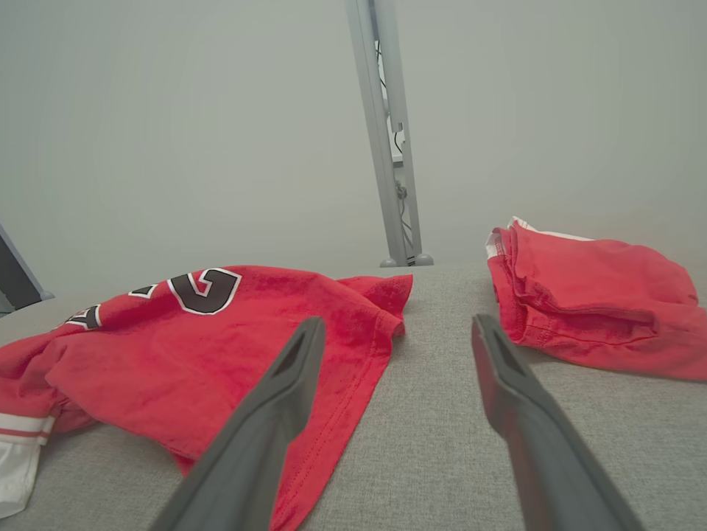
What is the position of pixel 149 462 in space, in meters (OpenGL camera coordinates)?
(-0.130, -0.126, -0.244)

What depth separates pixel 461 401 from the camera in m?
0.230

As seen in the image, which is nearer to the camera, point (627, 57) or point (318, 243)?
point (627, 57)

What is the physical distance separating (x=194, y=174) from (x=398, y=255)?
45.8 cm

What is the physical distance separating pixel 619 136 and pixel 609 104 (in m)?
0.059

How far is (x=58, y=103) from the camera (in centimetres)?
77.6

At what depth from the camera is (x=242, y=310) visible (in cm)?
28.9

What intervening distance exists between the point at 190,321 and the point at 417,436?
18.3 cm

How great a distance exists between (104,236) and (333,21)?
719 millimetres

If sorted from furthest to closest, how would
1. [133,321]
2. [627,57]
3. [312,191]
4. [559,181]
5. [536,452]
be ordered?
1. [312,191]
2. [559,181]
3. [627,57]
4. [133,321]
5. [536,452]

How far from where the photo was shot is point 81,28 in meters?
0.699

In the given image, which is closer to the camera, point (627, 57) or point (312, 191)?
point (627, 57)

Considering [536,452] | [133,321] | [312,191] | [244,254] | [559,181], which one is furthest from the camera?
[244,254]

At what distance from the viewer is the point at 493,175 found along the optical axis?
669 mm

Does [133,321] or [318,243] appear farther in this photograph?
[318,243]

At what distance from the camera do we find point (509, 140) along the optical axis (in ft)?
2.077

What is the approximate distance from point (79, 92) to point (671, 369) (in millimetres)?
1010

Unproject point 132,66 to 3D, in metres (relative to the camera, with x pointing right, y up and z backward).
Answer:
(-0.415, 0.375, -0.715)

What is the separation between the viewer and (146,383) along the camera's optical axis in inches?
9.08

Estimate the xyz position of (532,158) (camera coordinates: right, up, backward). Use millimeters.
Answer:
(327, 196, -637)

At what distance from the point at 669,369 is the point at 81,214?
1092mm

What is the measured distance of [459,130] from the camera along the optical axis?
647mm

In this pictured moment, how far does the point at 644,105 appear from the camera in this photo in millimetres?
552
